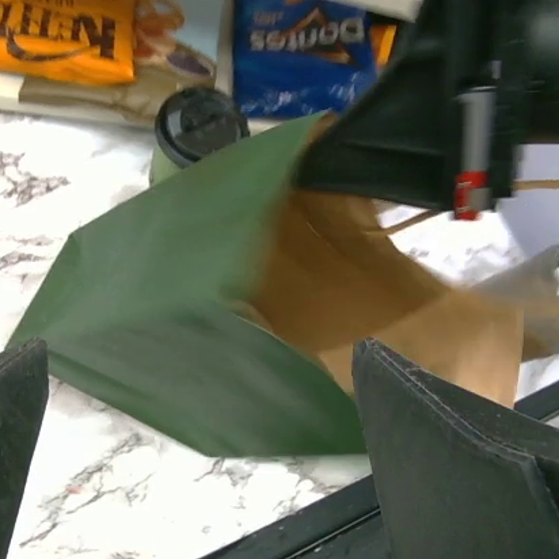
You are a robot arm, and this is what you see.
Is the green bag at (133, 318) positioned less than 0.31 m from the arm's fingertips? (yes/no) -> yes
